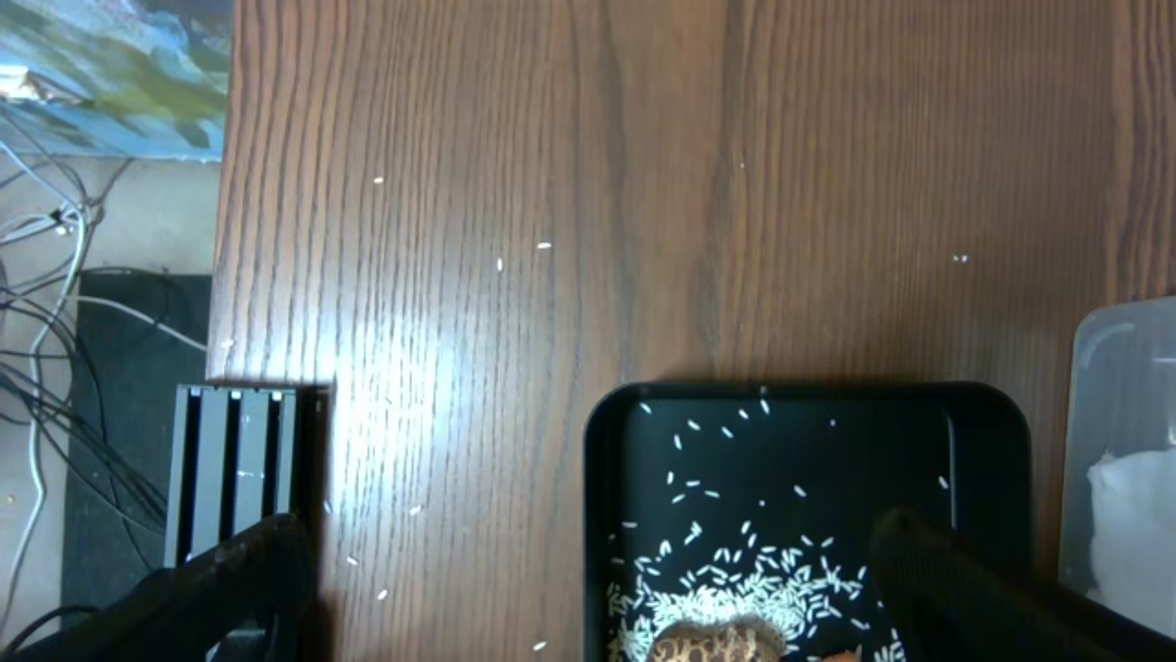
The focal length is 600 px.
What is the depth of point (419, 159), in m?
0.30
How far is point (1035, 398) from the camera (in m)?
0.29
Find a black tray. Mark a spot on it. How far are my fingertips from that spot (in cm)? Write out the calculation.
Where the fingertips would meet: at (586, 544), depth ≈ 9.5 cm
Black tray: at (855, 442), depth ≈ 28.6 cm
Forward = object depth - fingertip depth = 28.6 - 9.5 = 19.1 cm
Right of the fingertips ≈ 12.8 cm
Down from the fingertips ≈ 1.9 cm
Straight-line distance = sqrt(forward^2 + right^2 + down^2) = sqrt(19.1^2 + 12.8^2 + 1.9^2) = 23.1 cm
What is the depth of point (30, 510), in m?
1.13
